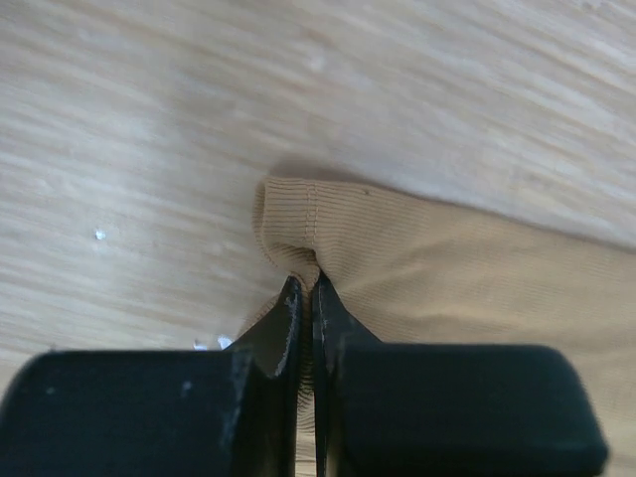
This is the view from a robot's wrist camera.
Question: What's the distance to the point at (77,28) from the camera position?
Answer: 11.9cm

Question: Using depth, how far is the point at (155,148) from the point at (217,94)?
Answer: 2.8cm

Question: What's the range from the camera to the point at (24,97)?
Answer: 12.3cm

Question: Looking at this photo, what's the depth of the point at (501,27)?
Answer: 13.2cm

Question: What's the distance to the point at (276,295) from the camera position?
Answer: 15.3cm

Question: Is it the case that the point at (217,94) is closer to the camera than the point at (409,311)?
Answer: yes

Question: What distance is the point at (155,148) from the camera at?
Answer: 13.2cm

